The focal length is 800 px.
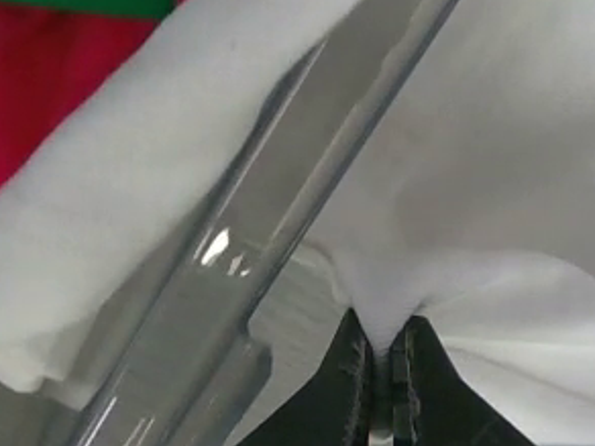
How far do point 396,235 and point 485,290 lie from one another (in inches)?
3.35

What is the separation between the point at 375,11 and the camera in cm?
20.6

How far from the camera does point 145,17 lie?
168mm

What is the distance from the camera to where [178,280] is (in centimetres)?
24.3

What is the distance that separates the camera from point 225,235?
0.24 meters

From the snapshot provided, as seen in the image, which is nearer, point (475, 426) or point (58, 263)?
point (475, 426)

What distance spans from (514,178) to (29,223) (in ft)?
0.47

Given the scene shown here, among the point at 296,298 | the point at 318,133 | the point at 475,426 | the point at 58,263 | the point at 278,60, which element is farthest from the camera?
the point at 296,298

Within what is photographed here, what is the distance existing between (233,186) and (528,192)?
0.09 meters

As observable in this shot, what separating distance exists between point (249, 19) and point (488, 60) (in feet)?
0.37

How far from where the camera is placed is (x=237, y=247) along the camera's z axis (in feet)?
0.79

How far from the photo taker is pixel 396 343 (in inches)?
4.88

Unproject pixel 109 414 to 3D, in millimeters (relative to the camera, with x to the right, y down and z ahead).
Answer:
(-60, 62, 268)

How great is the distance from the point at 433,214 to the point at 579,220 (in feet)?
0.15

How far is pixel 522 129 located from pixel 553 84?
1.5 cm

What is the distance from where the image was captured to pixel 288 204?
0.23 meters

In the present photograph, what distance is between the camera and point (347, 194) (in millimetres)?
234

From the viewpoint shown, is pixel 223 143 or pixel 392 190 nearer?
pixel 223 143

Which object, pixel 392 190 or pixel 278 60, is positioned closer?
pixel 278 60

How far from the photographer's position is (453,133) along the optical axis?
0.23m

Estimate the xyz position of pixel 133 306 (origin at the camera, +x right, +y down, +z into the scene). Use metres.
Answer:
(-0.048, 0.025, 0.247)

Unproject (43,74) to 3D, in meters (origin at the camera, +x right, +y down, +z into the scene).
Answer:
(-0.054, -0.032, 0.180)

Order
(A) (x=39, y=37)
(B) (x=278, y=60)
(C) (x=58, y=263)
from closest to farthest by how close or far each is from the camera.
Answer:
(B) (x=278, y=60), (C) (x=58, y=263), (A) (x=39, y=37)
